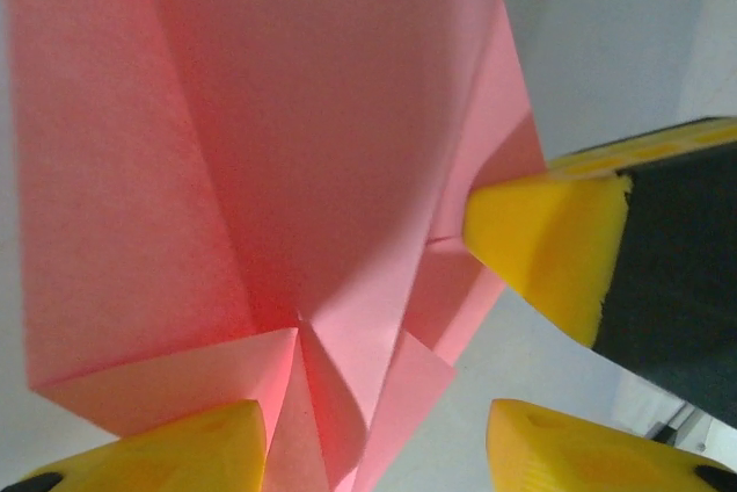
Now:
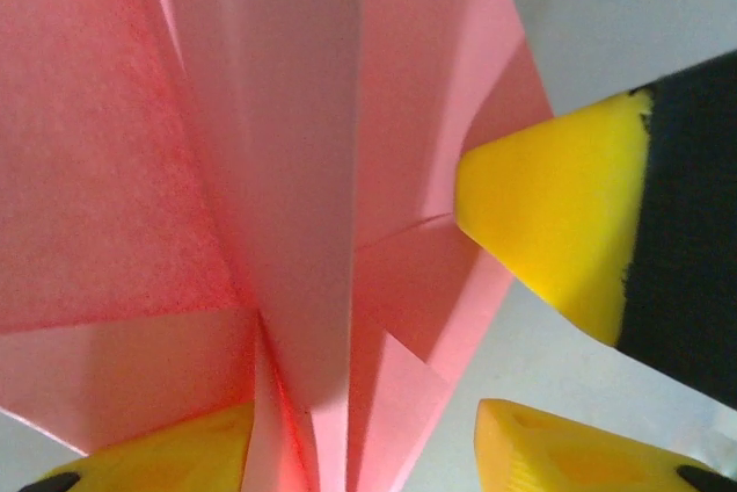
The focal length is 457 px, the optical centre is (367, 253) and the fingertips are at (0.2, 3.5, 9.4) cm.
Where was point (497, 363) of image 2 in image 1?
[482, 350]
